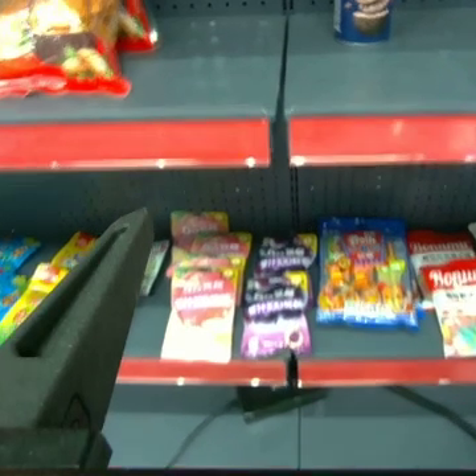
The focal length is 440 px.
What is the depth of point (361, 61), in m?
0.46
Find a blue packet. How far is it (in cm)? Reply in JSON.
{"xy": [365, 296], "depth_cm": 69.9}
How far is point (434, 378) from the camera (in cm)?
65.7
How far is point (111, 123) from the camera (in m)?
0.39
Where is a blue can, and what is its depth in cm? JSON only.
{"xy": [360, 28], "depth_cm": 48.4}
